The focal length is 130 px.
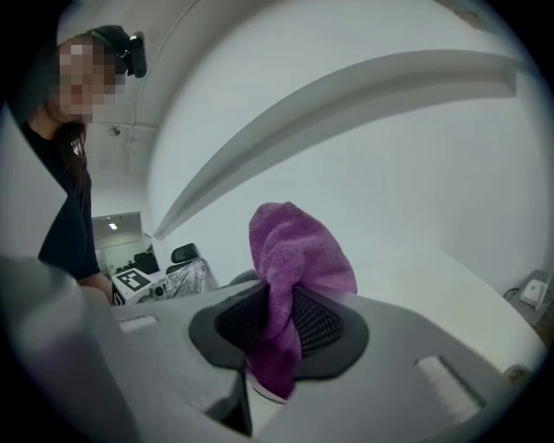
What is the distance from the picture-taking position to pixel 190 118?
2.127 ft

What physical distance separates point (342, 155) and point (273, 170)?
0.990 feet

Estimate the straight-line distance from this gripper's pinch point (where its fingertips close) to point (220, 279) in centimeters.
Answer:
114.4

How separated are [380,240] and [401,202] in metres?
0.159

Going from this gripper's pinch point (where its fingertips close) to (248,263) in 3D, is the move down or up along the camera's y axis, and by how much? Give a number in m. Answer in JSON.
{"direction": "down", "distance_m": 0.230}

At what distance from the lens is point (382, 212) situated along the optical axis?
0.400m

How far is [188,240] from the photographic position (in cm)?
123.7

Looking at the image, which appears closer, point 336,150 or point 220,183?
point 336,150

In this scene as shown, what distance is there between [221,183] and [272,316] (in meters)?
0.853

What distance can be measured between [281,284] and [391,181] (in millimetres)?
502

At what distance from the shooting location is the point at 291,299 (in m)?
0.092

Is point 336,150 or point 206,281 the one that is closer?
point 336,150

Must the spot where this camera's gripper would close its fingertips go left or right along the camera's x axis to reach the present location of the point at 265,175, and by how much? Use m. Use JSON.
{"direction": "left", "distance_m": 0.068}

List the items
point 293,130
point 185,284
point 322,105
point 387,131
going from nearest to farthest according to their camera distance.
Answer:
point 387,131, point 322,105, point 293,130, point 185,284

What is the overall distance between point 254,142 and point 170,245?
2120 mm

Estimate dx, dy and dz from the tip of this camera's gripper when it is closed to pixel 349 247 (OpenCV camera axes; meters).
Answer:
(0.284, 0.060, 0.381)

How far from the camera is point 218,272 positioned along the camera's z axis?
1.010m

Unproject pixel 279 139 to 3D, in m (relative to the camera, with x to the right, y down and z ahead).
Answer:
(-0.008, -0.355, 0.529)

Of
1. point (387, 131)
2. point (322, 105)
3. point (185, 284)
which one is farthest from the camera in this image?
point (185, 284)

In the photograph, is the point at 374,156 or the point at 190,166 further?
the point at 190,166

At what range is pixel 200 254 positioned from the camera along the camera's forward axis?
114.3 cm

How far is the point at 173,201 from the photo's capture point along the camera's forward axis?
934mm

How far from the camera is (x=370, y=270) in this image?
0.456 meters

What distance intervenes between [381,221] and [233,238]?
31.62 inches

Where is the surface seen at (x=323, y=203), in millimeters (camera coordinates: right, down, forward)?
(168, -61, 501)

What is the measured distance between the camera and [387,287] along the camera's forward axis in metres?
0.424

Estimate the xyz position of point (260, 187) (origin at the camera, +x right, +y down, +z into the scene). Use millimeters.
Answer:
(-98, -158, 629)
